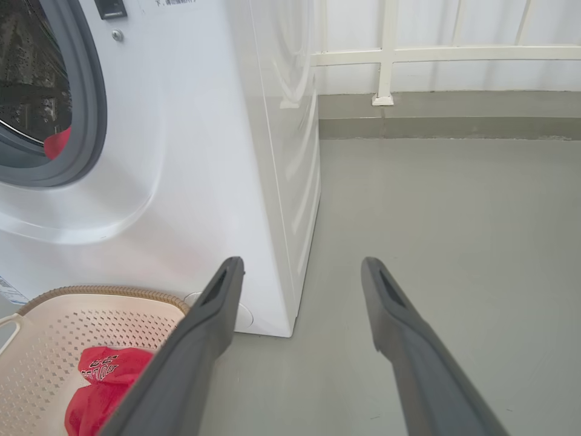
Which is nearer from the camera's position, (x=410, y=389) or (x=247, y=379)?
(x=410, y=389)

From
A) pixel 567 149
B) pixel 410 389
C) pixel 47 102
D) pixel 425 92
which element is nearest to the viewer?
pixel 410 389

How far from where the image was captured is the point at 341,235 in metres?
0.69

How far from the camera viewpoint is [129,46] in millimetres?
246

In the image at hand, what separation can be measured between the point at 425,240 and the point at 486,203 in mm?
224

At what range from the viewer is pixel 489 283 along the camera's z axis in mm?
548

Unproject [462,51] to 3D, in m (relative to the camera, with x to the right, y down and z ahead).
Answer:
(0.561, -0.544, 0.986)

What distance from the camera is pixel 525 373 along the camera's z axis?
41.4cm

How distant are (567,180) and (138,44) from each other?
100.9 centimetres

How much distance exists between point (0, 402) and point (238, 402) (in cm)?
33.0

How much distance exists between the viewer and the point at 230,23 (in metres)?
0.21

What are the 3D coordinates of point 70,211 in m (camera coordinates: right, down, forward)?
(-0.289, -0.009, 0.386)

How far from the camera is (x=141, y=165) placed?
318 millimetres

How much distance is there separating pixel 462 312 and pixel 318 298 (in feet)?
0.84

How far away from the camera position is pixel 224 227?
32.9cm

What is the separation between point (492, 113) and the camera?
969mm

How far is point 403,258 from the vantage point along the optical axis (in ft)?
2.03

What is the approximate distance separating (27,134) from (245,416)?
0.52 metres

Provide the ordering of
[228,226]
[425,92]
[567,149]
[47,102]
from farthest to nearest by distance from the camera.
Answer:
[425,92], [567,149], [47,102], [228,226]

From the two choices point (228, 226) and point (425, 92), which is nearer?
point (228, 226)

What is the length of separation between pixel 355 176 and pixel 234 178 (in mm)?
654

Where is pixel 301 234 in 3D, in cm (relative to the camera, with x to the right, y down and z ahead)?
(1.8, 2.7, 51.3)
